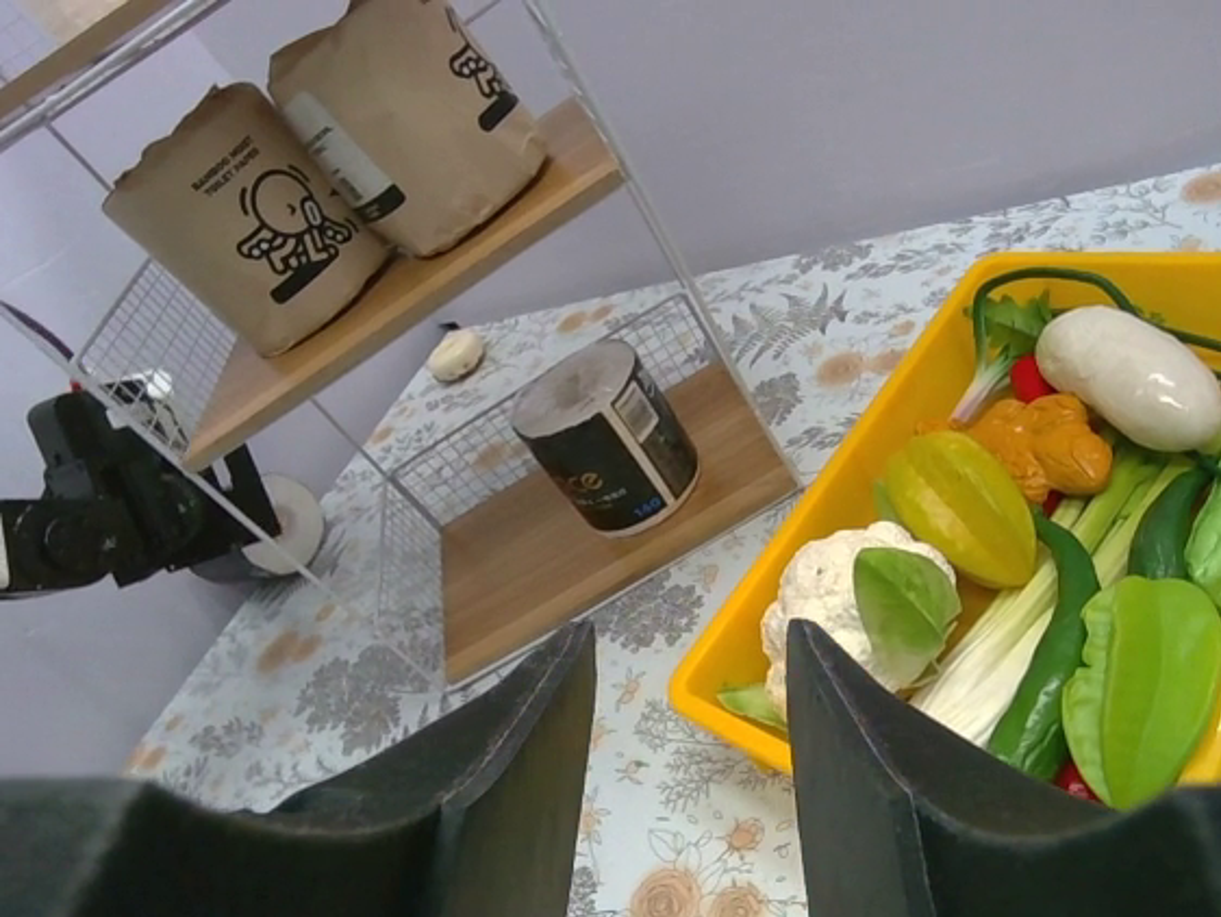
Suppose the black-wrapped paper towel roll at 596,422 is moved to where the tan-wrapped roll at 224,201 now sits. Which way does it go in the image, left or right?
left
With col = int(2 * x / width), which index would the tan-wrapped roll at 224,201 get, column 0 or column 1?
column 0
